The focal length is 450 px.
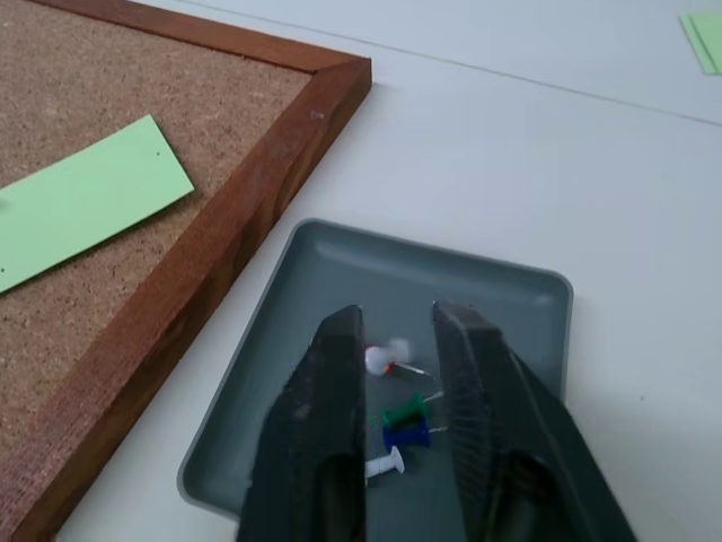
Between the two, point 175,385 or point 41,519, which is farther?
point 175,385

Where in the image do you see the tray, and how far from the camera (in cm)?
(337, 254), 15.5 cm

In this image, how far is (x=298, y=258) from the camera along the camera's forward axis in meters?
0.15

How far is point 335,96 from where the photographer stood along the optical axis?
18.2 cm

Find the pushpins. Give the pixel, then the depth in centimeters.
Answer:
(404,416), 12.5 centimeters

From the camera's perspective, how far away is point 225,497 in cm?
11.8

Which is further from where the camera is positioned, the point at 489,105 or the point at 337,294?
the point at 489,105

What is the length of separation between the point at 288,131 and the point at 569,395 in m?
0.13

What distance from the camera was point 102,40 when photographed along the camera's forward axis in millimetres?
213

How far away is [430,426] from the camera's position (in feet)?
0.41

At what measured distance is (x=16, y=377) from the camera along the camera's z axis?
126mm

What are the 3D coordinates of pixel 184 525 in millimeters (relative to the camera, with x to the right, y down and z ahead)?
(-45, 66, 116)

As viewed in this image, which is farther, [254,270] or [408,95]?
[408,95]

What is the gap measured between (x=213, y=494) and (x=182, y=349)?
0.04 metres

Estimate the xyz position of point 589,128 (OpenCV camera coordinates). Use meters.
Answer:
(0.101, -0.063, 0.192)

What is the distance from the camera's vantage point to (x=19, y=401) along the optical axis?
122 millimetres

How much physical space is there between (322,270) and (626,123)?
0.15 m

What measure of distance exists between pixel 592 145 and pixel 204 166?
6.25 inches

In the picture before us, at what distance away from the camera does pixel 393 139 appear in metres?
0.19
